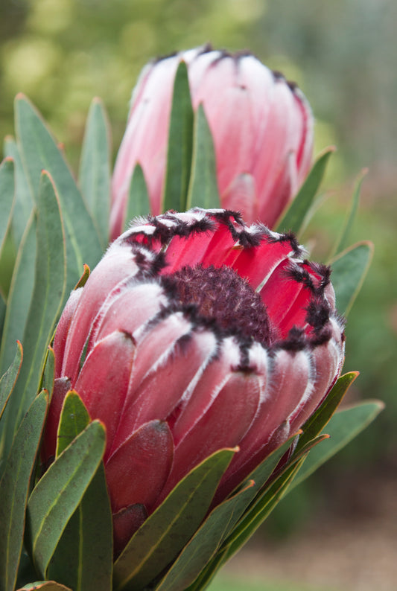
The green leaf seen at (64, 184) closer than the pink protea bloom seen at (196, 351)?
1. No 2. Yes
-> 1
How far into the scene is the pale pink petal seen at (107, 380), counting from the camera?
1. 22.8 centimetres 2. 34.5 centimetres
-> 1
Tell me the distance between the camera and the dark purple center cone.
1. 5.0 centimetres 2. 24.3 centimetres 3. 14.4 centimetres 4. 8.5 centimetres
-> 2
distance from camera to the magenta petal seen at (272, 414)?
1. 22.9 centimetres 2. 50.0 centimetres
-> 1
